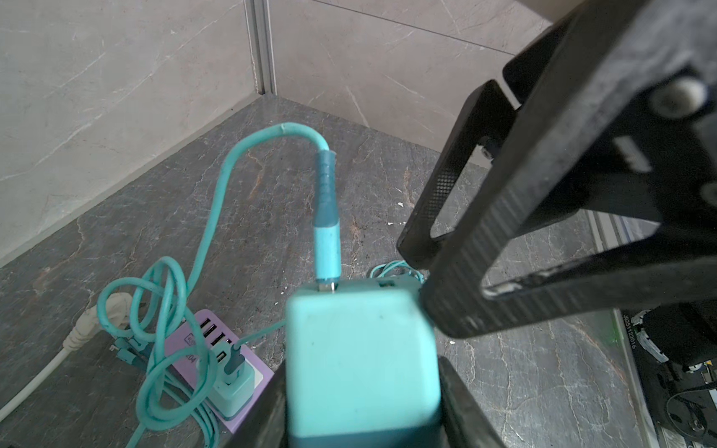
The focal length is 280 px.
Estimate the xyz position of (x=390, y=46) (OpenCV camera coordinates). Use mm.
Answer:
(64, -332, 552)

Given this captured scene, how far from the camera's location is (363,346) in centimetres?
7.5

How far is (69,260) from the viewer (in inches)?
13.49

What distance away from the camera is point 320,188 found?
9.3 centimetres

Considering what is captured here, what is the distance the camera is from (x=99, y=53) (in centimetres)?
37.3

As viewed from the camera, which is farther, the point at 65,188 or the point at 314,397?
the point at 65,188

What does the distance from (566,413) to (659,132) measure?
349 millimetres

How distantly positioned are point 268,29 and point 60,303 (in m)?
0.569

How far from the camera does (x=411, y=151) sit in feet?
1.874

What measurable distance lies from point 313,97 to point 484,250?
69.4 centimetres

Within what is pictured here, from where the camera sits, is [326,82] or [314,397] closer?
[314,397]

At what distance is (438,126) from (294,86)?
35.5 cm

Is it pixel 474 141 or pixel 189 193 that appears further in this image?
pixel 189 193

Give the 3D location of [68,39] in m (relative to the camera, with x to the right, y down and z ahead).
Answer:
(-0.346, -0.206, 0.342)

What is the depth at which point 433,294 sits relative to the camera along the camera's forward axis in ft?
0.236

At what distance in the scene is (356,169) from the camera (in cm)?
51.4

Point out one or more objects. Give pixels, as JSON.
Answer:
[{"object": "teal cord", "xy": [326, 187]}]

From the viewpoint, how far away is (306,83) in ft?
2.174
